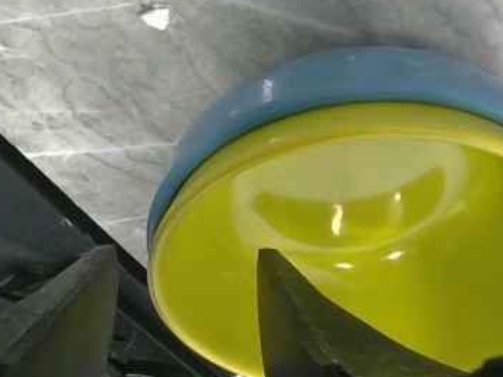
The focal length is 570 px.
Using the yellow-green bowl located at (381, 236) as the baseline, is the blue bowl located at (337, 84) closer to the camera or farther from it?
Closer
On which side of the blue bowl located at (337, 84) does the gripper appear in the picture, right or left?
Left
Toward the yellow-green bowl located at (381, 236) in the image: is the blue bowl located at (337, 84) moved up or down?
Down
Is the yellow-green bowl located at (381, 236) currently to the right of your hand? Write 1 for yes and 0 for no.
1
